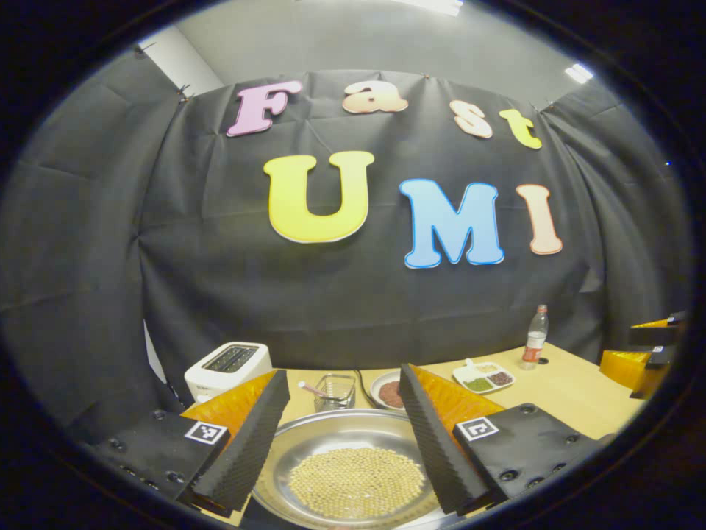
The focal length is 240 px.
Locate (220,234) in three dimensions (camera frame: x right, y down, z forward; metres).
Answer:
(-0.419, -0.113, 0.659)

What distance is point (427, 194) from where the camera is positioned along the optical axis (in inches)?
27.89

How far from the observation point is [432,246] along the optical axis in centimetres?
71.1

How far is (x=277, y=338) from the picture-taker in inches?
27.19

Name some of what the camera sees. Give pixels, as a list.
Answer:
- pot (345, 471)

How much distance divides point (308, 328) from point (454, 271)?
505 millimetres

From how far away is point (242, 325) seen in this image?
26.64 inches

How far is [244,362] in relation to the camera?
1.375 ft

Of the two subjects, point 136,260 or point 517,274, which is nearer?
point 136,260

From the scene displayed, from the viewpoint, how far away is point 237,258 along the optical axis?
2.180 feet

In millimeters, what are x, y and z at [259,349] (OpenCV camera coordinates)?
(-220, 230, 498)

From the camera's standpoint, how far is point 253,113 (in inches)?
28.24

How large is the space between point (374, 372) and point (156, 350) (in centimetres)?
83.5

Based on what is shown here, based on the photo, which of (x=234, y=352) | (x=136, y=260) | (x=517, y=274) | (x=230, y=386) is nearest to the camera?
(x=230, y=386)

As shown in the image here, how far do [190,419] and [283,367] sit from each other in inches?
29.27

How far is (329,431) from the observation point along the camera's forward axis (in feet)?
0.951

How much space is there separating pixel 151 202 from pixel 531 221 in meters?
1.478

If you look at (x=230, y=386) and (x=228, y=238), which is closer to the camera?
(x=230, y=386)
